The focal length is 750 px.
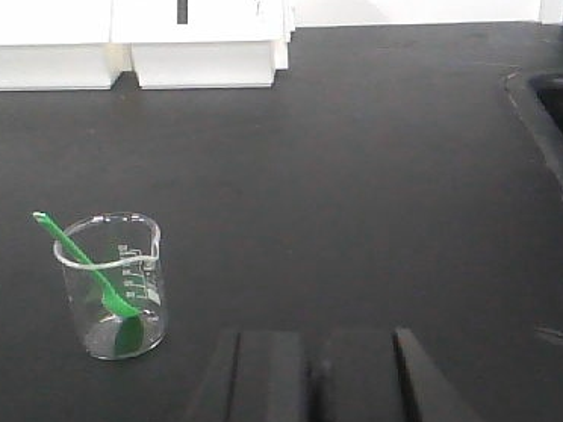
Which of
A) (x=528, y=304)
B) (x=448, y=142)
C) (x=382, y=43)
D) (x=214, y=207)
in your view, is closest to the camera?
(x=528, y=304)

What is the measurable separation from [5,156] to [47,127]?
0.193ft

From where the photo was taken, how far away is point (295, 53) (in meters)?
0.798

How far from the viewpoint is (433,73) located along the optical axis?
0.726m

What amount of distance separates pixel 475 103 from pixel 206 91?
25.0 centimetres

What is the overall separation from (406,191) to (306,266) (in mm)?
115

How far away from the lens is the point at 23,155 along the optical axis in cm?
60.7

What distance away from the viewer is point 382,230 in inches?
18.67

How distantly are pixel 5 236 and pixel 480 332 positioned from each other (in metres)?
0.304

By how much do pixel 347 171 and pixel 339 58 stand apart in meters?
0.263

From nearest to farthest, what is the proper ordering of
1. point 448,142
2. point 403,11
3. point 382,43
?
point 448,142, point 382,43, point 403,11

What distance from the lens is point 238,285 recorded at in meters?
0.431

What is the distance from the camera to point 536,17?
2.835 feet

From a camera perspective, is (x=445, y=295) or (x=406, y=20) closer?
(x=445, y=295)

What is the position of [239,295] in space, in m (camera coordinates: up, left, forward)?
(-0.047, 0.023, 0.422)

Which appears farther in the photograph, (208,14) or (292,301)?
(208,14)

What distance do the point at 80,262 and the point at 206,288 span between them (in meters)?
0.095

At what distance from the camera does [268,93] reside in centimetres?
69.9

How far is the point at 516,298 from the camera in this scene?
0.403 meters

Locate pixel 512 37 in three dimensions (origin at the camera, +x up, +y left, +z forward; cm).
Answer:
(19.2, -25.4, 81.4)

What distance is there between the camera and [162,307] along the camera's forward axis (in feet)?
1.259

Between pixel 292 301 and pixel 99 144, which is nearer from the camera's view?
pixel 292 301

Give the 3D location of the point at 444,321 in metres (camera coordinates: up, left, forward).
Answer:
(-0.058, -0.085, 0.391)
